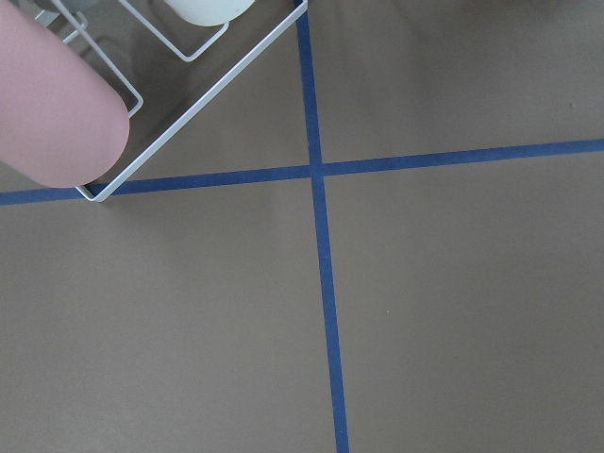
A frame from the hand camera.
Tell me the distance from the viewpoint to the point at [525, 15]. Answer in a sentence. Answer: Relative to the camera, the point at [525, 15] sits at a depth of 34.4 cm.
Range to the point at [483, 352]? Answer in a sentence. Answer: The depth of the point at [483, 352] is 34.6 cm.
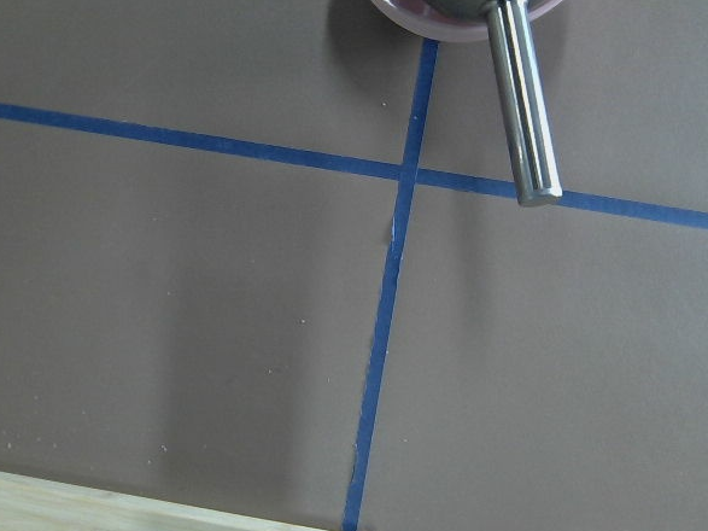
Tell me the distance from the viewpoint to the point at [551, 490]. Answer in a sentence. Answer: Relative to the camera, the point at [551, 490] sits at a depth of 35.6 cm.
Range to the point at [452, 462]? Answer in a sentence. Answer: The depth of the point at [452, 462] is 35.8 cm.
